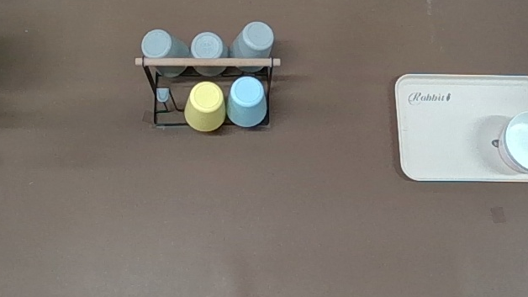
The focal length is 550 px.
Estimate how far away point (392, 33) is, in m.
1.174
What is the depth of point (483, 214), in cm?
104.6
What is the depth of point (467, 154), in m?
1.083
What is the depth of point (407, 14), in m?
1.188
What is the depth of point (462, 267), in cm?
101.3
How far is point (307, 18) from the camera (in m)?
1.184
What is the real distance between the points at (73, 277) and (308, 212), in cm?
45.3
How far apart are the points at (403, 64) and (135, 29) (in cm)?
57.1
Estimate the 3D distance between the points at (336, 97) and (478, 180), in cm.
31.6
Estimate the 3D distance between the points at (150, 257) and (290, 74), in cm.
46.0
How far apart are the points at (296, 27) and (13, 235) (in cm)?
70.2
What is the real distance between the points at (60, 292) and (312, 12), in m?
0.753
